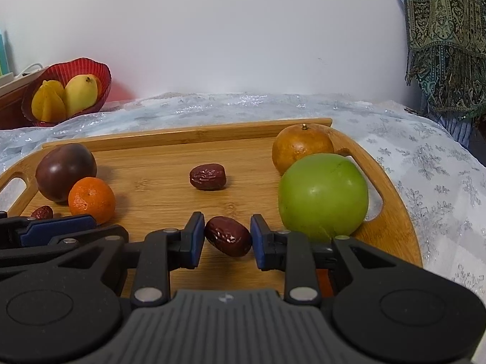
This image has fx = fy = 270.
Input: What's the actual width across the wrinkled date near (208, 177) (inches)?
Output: 1.2in
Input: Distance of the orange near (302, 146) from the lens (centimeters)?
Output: 20.8cm
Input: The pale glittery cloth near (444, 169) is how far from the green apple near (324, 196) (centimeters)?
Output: 22.8cm
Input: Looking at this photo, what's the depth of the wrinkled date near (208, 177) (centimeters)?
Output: 22.0cm
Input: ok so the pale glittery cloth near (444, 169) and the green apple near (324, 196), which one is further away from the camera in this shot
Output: the pale glittery cloth
